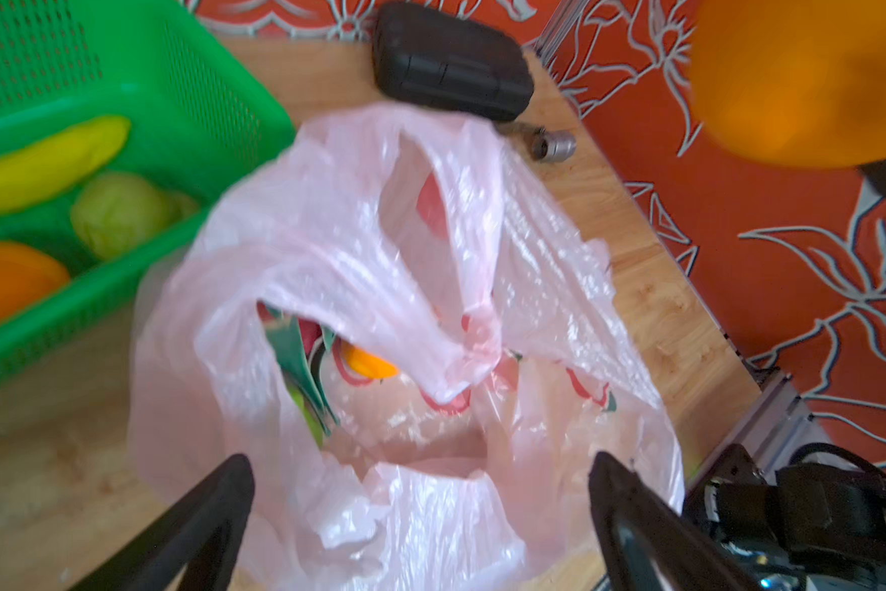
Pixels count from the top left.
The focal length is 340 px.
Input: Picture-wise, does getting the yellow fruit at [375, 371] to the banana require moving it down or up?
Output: Up.
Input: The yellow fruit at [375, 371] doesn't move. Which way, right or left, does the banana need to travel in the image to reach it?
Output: Right.
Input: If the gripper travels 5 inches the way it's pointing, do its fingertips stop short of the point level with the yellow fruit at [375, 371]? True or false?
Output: True.
